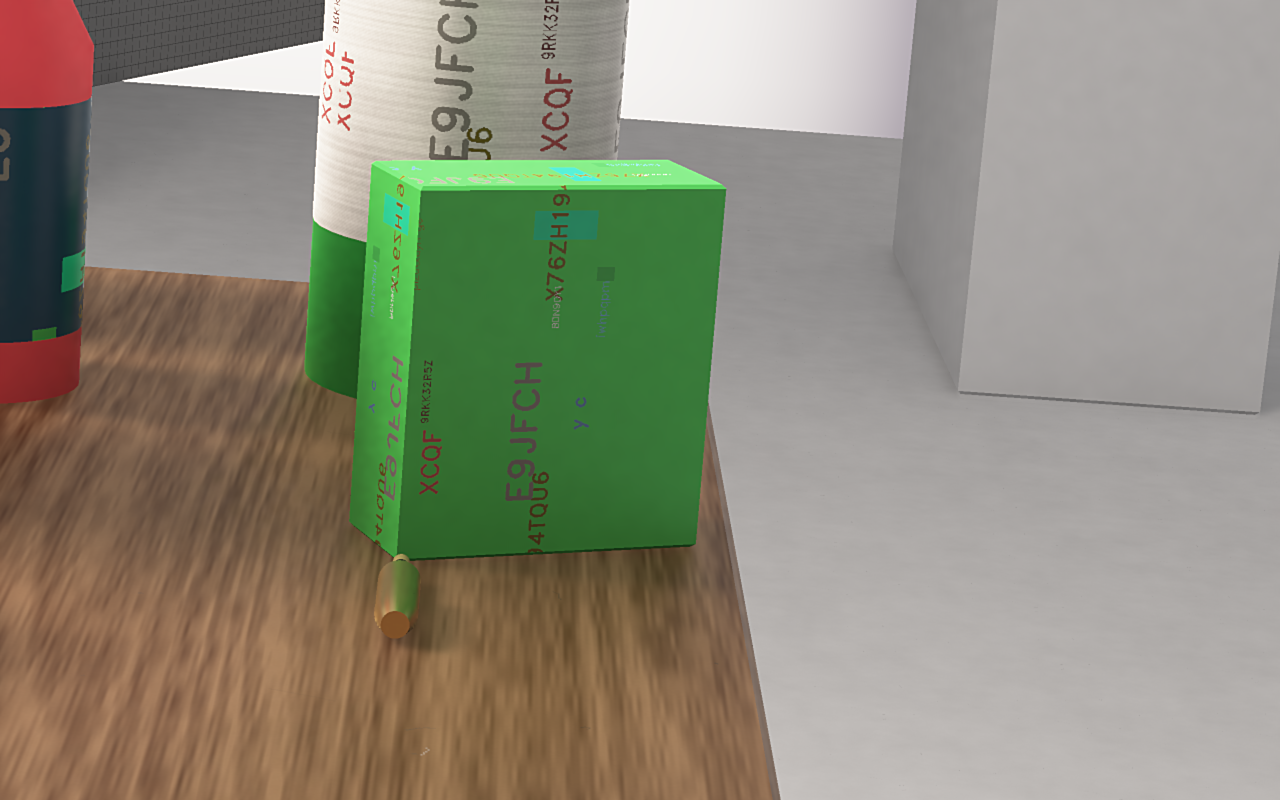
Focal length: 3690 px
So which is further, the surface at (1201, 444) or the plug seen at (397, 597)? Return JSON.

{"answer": "surface at (1201, 444)"}

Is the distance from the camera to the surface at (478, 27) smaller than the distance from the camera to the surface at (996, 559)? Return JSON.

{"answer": true}

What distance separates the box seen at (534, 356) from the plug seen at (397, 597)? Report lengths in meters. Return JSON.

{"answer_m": 0.08}

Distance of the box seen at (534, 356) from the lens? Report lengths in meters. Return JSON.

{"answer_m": 0.79}

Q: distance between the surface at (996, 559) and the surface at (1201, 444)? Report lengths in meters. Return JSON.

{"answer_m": 0.53}

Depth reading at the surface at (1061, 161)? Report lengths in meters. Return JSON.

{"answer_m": 3.69}

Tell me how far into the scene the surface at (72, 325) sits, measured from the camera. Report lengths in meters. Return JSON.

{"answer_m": 0.90}

